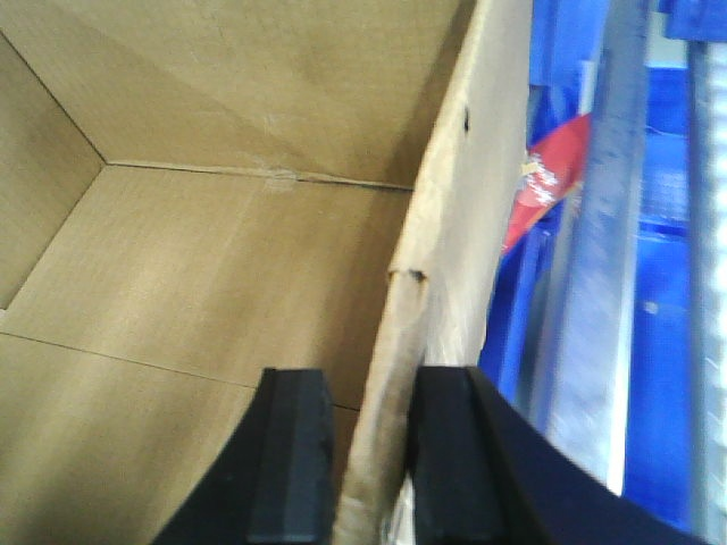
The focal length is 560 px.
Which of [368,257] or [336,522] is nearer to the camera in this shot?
[336,522]

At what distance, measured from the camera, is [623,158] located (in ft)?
1.353

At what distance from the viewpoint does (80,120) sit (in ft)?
1.277

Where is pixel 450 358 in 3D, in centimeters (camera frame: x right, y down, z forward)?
(2.5, 3.1, 16.4)

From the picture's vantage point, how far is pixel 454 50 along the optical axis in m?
0.271

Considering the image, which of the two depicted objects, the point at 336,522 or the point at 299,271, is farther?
the point at 299,271

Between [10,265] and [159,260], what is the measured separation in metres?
0.094

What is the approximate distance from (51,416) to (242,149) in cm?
19.3

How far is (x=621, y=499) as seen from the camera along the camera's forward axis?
0.228ft

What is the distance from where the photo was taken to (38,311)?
0.361 m

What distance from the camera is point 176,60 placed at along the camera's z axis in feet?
1.013

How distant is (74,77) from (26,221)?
101mm

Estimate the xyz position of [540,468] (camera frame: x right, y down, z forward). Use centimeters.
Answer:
(2.4, 2.9, 7.6)

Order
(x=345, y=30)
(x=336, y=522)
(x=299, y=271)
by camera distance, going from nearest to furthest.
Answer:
(x=336, y=522), (x=345, y=30), (x=299, y=271)

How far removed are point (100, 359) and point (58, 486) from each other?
0.069m

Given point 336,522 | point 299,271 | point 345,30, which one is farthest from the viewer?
point 299,271

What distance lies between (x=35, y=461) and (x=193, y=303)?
117mm

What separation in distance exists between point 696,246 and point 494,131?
0.281 m

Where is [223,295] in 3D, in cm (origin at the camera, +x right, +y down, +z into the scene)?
(-8.4, 2.5, 33.6)

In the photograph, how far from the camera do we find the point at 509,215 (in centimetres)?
33.3

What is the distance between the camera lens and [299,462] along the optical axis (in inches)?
3.20

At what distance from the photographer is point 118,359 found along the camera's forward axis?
12.89 inches
